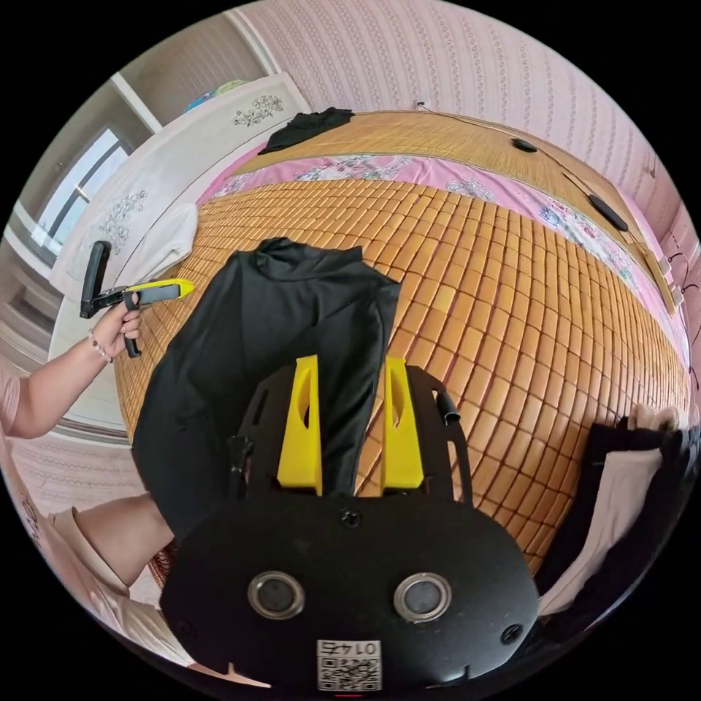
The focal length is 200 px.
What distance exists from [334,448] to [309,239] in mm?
318

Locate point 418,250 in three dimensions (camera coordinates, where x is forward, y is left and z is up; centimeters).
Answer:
(25.3, -9.0, 14.9)

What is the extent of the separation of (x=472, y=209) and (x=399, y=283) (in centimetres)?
21.5

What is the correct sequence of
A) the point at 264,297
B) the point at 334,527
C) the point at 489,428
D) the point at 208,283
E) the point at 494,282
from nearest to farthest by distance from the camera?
1. the point at 334,527
2. the point at 489,428
3. the point at 494,282
4. the point at 264,297
5. the point at 208,283

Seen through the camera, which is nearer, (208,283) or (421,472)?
(421,472)

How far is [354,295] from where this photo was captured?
0.245 m

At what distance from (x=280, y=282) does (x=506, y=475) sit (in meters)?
0.372

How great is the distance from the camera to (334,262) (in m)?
0.264

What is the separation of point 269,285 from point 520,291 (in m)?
0.353

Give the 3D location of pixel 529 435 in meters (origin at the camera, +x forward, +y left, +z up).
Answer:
(0.154, -0.180, -0.079)

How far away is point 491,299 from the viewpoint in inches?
8.11

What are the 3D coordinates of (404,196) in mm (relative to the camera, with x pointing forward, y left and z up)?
(296, -94, 292)

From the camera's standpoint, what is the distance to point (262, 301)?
11.36 inches

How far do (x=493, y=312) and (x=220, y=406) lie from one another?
37.1cm

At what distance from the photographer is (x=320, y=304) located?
0.256 metres

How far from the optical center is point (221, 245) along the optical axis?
1.310 feet

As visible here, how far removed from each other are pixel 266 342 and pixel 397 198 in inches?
12.87

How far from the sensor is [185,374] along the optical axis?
0.921 ft

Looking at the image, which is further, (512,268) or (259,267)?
(259,267)

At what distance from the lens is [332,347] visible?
9.28 inches

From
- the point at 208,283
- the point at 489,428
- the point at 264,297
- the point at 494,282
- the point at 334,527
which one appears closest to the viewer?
the point at 334,527

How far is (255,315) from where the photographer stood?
0.284 metres
